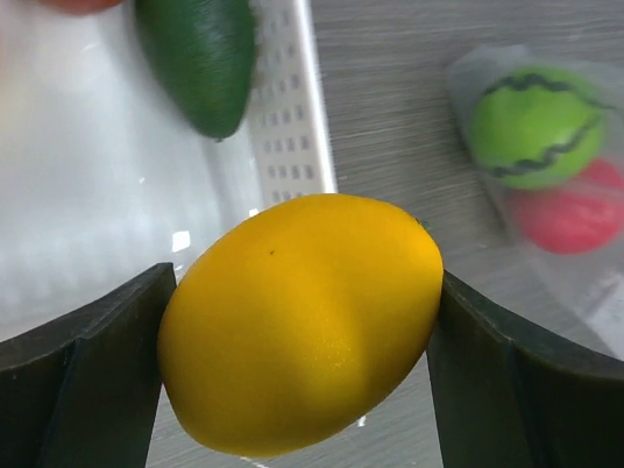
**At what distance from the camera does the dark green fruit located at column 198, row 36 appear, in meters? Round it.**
Depth: 0.21 meters.

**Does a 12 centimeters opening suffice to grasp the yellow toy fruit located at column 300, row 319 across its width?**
Yep.

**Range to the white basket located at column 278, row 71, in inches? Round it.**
The camera is 9 inches from the white basket located at column 278, row 71.

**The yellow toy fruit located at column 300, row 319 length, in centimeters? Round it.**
Somewhere around 8 centimeters.

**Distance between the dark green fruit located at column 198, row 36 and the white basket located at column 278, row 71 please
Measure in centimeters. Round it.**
My estimate is 4 centimeters.

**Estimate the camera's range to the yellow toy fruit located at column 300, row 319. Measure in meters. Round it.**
Its depth is about 0.10 meters.

